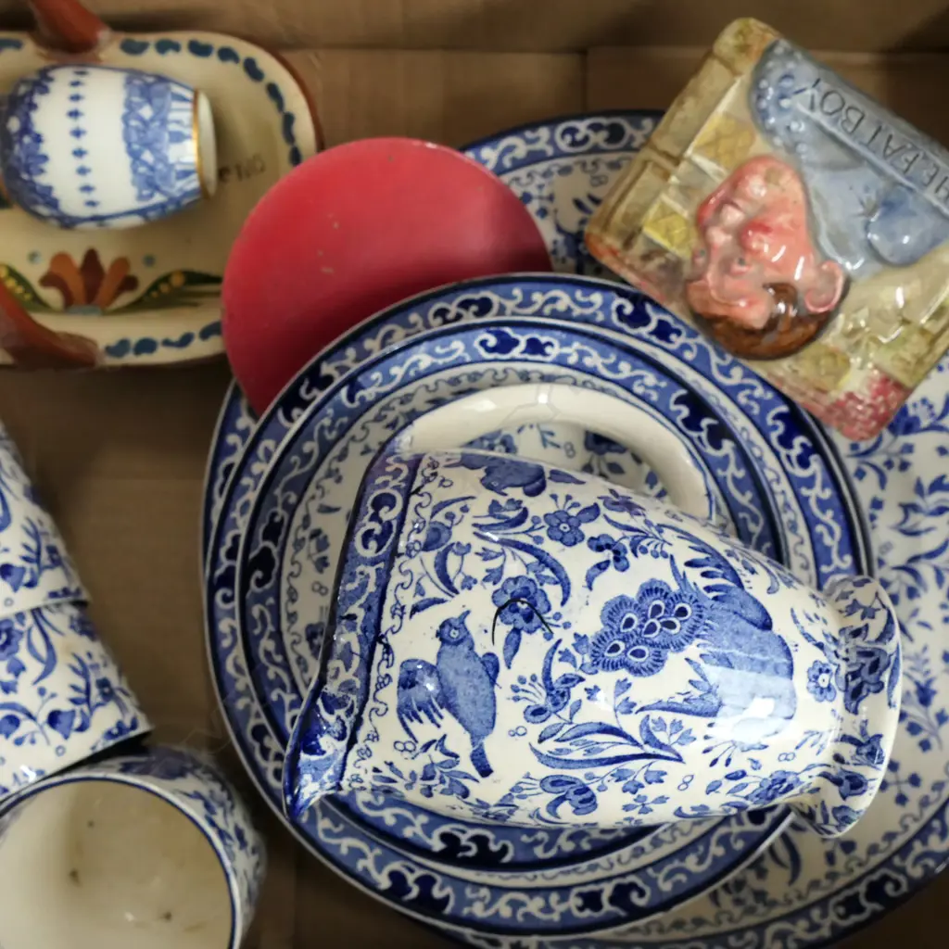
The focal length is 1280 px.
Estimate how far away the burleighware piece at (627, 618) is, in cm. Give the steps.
Edges: (326, 630), (899, 653)
Actual span ≈ 18.9 cm
Apparent span = sqrt((899 - 326)^2 + (653 - 630)^2) = 573 px
Distance = focal length * actual span / apparent span = 1280 * 18.9 / 573 = 42.2 cm
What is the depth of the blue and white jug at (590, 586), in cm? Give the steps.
Edges: (324, 638), (900, 638)
Actual span ≈ 19.0 cm
Apparent span = 900 - 324 = 576 px
Distance = focal length * actual span / apparent span = 1280 * 19.0 / 576 = 42.2 cm
